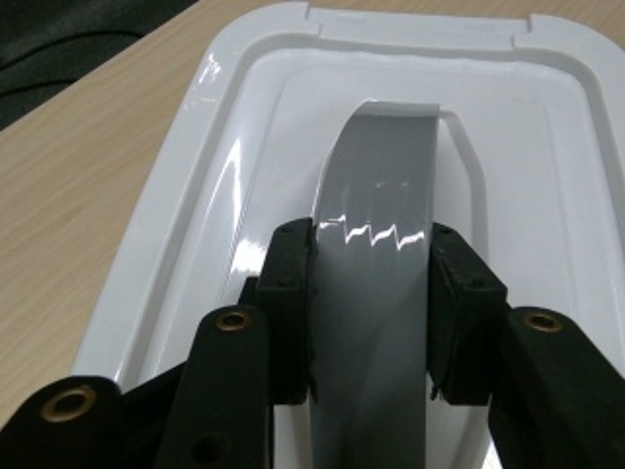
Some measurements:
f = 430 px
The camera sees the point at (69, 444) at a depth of 2.1 inches.
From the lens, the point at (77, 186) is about 12.5 inches away.
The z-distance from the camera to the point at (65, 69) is 53.5 inches.
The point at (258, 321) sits 2.9 inches from the camera.
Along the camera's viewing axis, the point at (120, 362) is 7.7 inches out.
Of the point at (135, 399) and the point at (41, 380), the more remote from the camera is the point at (41, 380).
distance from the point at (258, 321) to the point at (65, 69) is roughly 62.7 inches
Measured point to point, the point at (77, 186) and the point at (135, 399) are 11.6 inches apart.
